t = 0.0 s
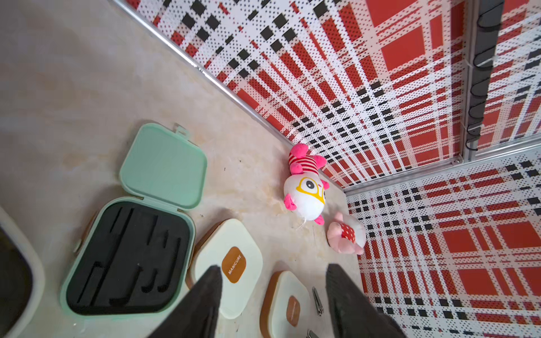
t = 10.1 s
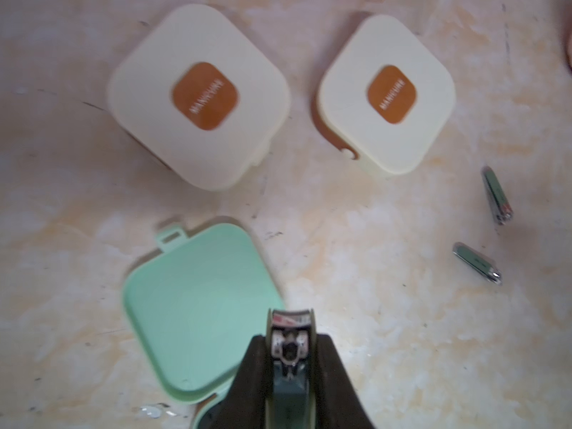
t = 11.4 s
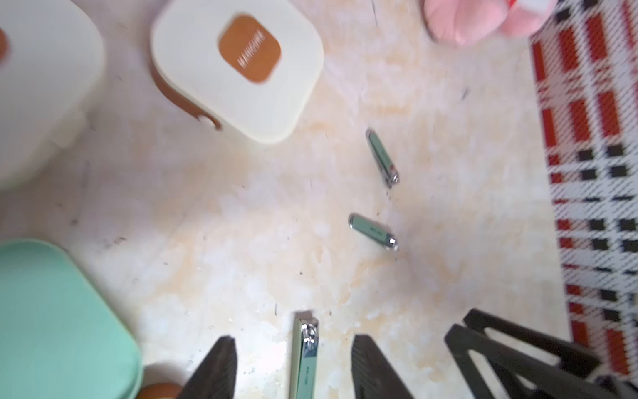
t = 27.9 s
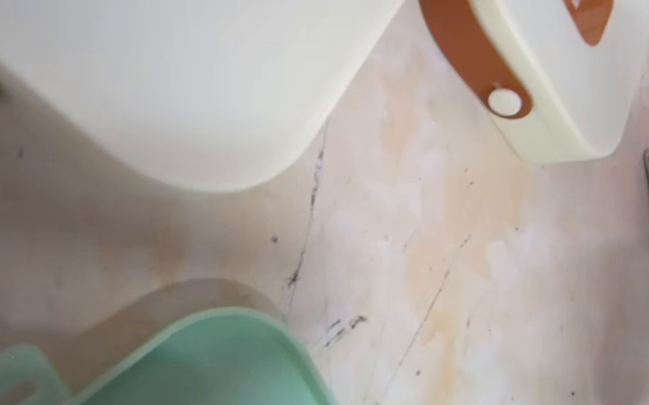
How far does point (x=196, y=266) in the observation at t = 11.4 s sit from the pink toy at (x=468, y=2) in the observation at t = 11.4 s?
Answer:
33.8 centimetres
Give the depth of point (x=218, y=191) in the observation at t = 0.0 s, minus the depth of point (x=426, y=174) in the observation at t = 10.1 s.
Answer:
9.4 centimetres
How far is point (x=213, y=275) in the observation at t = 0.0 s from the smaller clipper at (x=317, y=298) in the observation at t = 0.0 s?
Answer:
47.0 centimetres
